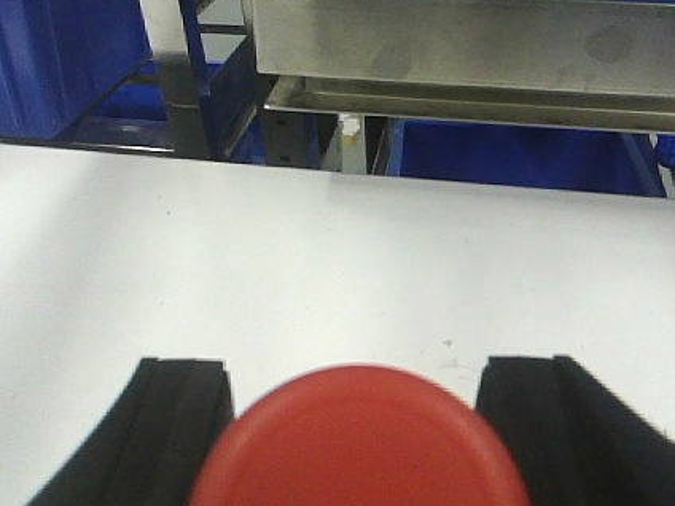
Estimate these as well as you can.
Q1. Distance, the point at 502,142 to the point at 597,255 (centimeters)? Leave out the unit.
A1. 62

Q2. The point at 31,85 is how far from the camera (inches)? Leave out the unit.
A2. 30

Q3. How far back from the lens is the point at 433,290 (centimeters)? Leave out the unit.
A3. 59

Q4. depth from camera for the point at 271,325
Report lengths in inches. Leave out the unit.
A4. 22

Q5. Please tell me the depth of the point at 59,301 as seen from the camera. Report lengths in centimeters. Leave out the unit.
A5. 59

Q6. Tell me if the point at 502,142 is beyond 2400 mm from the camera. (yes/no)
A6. no

